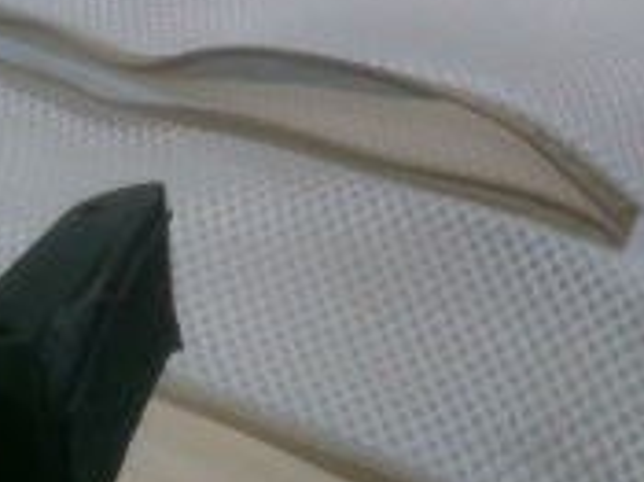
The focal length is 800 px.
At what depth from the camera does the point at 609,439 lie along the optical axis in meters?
0.164

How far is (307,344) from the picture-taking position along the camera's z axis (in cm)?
19.5

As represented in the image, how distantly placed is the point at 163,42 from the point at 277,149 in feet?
0.183

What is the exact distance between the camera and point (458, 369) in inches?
7.18

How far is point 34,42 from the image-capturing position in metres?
0.250

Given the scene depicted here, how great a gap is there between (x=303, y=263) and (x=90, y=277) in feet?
0.411

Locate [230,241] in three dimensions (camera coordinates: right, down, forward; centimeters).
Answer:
(-2.3, 0.0, 20.8)

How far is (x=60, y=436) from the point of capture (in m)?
0.070

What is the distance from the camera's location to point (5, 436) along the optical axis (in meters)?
0.070

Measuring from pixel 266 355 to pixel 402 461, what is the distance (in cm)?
4.1

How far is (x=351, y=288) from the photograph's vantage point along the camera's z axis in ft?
0.649

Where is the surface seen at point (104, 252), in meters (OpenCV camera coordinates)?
(-0.022, 0.001, 0.083)

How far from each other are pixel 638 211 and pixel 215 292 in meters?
0.108

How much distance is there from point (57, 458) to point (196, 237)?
0.142 metres

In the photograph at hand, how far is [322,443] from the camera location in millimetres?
184

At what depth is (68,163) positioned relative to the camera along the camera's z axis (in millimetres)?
226

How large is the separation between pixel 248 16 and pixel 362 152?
2.61 inches

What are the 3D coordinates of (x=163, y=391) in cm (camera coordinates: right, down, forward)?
(-3.7, 3.5, 19.4)
